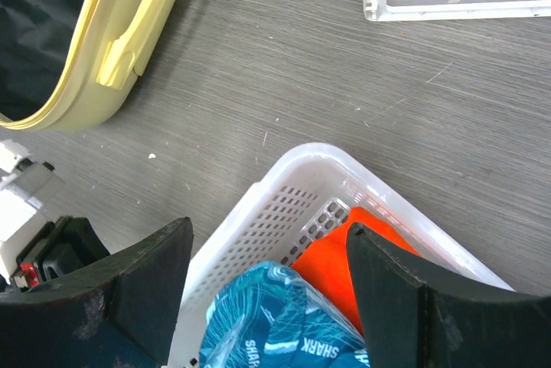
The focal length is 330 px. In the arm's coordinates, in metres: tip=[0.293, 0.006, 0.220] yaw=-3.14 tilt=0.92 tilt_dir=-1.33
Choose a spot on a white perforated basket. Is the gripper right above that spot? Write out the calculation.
White perforated basket: pixel (317, 183)
Going straight down, the gripper lands at: (325, 208)
Gap right in the image ≈ -0.001 m
Gap up in the image ≈ 0.023 m
Image right, in the arm's axes = (cos(yaw), sin(yaw)) = (cos(-3.14), sin(-3.14)) = (-1.000, -0.002)
Image up, in the arm's axes = (-sin(yaw), cos(yaw)) = (0.002, -1.000)
Move = gap right * image right + gap up * image up = -0.001 * (-1.000, -0.002) + 0.023 * (0.002, -1.000) = (0.001, -0.023) m
Goal = tip + move = (0.293, 0.006) + (0.001, -0.023) = (0.294, -0.017) m
Distance to move = sqrt(0.001^2 + (-0.023)^2) = 0.023 m
Lined up (within 0.02 m)? 0.023 >= 0.02, so no
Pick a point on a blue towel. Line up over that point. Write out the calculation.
Blue towel: pixel (277, 327)
Going straight down, the gripper lands at: (325, 208)
Gap right in the image ≈ -0.020 m
Gap up in the image ≈ -0.081 m
Image right, in the arm's axes = (cos(yaw), sin(yaw)) = (cos(-3.14), sin(-3.14)) = (-1.000, -0.002)
Image up, in the arm's axes = (-sin(yaw), cos(yaw)) = (0.002, -1.000)
Move = gap right * image right + gap up * image up = -0.020 * (-1.000, -0.002) + (-0.081) * (0.002, -1.000) = (0.020, 0.081) m
Goal = tip + move = (0.293, 0.006) + (0.020, 0.081) = (0.313, 0.087) m
Distance to move = sqrt(0.020^2 + 0.081^2) = 0.083 m
Lined up before moving (within 0.02 m)? 0.083 >= 0.02, so no
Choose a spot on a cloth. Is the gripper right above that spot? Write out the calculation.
Cloth: pixel (320, 264)
Going straight down, the gripper lands at: (325, 208)
Gap right in the image ≈ 0.006 m
Gap up in the image ≈ -0.040 m
Image right, in the arm's axes = (cos(yaw), sin(yaw)) = (cos(-3.14), sin(-3.14)) = (-1.000, -0.002)
Image up, in the arm's axes = (-sin(yaw), cos(yaw)) = (0.002, -1.000)
Move = gap right * image right + gap up * image up = 0.006 * (-1.000, -0.002) + (-0.040) * (0.002, -1.000) = (-0.006, 0.040) m
Goal = tip + move = (0.293, 0.006) + (-0.006, 0.040) = (0.287, 0.046) m
Distance to move = sqrt((-0.006)^2 + 0.040^2) = 0.040 m
Lined up (within 0.02 m)? 0.040 >= 0.02, so no
